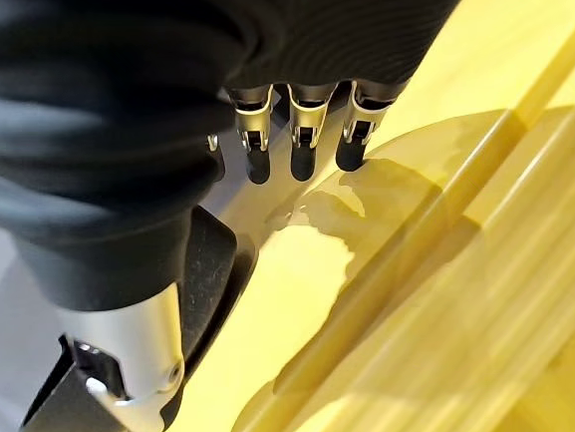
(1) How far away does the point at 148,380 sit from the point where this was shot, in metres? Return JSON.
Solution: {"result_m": 0.08}
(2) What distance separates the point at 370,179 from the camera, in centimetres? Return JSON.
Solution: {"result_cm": 15}
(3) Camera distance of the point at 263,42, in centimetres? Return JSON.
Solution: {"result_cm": 6}
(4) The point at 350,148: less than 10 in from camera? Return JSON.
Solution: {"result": true}
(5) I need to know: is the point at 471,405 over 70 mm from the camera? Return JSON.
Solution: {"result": true}
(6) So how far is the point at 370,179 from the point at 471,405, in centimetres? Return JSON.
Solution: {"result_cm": 9}
